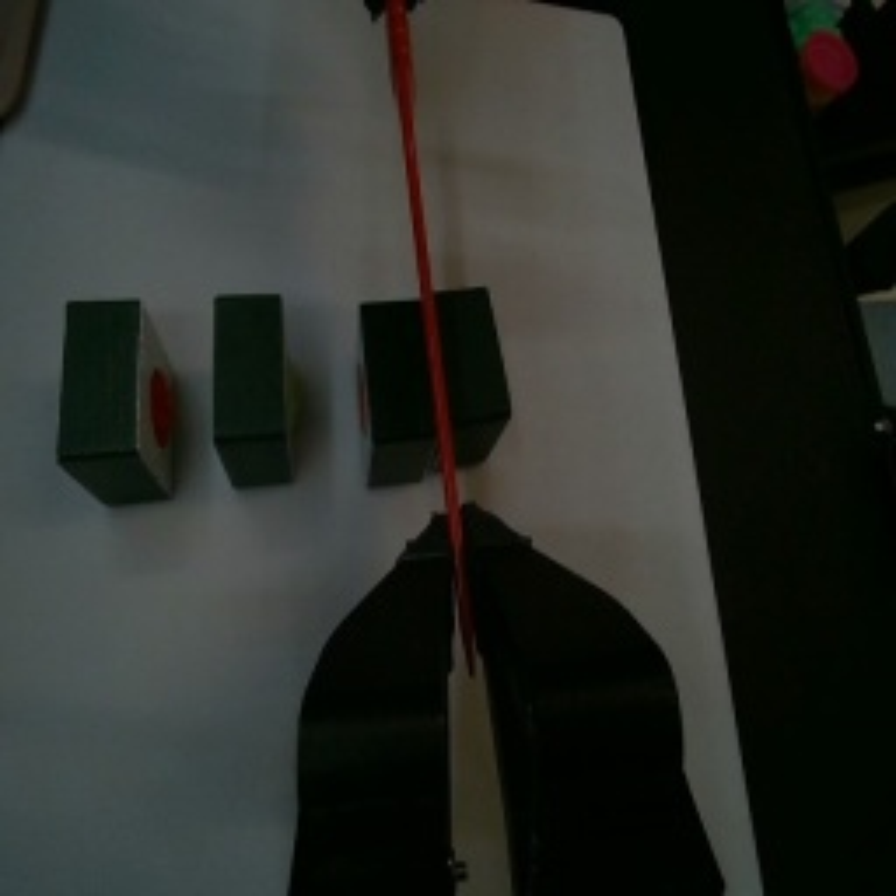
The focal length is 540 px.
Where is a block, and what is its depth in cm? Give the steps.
Location: (117, 407)
Edge pixels: (61, 404), (173, 404)
Apparent span = 173 − 61 = 112 px
Actual span ≈ 3.1 cm
Depth = focal length × actual span / apparent span = 540 × 3.1 / 112 = 14.9 cm
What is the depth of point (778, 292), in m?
0.229
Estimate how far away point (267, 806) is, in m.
0.153
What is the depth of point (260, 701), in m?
0.159
